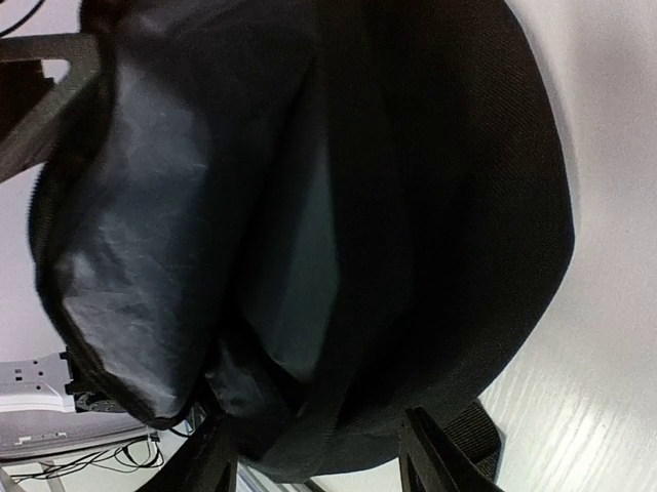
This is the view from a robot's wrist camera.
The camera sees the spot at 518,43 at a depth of ninety-nine millimetres.
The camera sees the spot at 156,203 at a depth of one hundred thirty-three millimetres.
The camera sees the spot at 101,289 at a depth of one hundred thirty-five millimetres.
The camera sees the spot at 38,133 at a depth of one hundred one millimetres.
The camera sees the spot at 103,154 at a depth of one hundred eighteen millimetres.
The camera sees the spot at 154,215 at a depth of one hundred thirty-five millimetres.
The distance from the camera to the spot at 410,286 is one hundred fifty millimetres.
